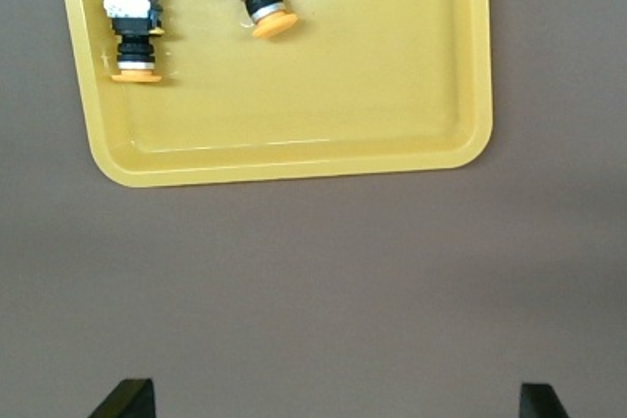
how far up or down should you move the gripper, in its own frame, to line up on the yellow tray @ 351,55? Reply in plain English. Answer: In the eye-in-hand camera, the up/down gap between the gripper's aim and the yellow tray @ 351,55 is 114 mm up.
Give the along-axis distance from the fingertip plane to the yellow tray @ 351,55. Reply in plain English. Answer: Along where the gripper points, the separation between its tips and the yellow tray @ 351,55 is 374 mm.
